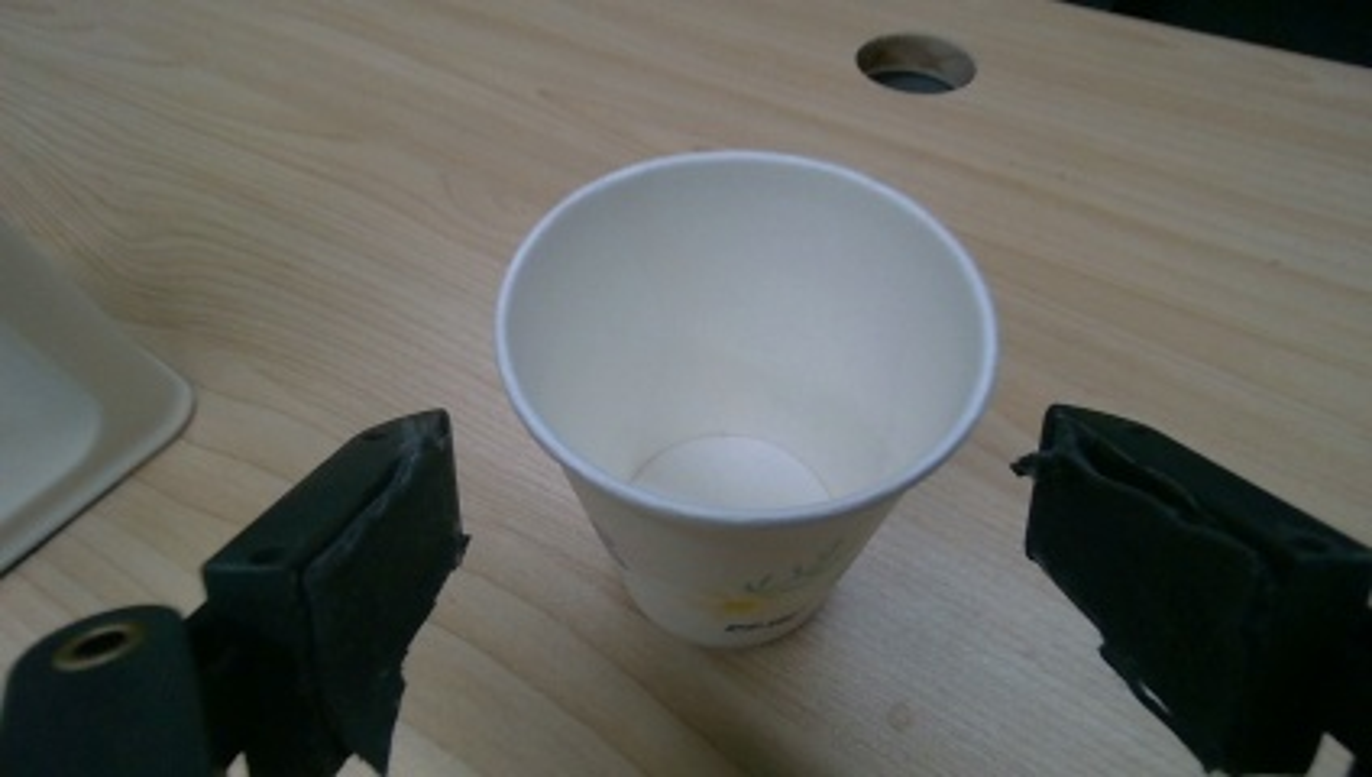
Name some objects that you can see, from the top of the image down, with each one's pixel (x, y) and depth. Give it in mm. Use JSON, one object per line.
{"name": "white paper cup", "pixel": [736, 364], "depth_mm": 159}
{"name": "white plastic tray", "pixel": [82, 406], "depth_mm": 171}

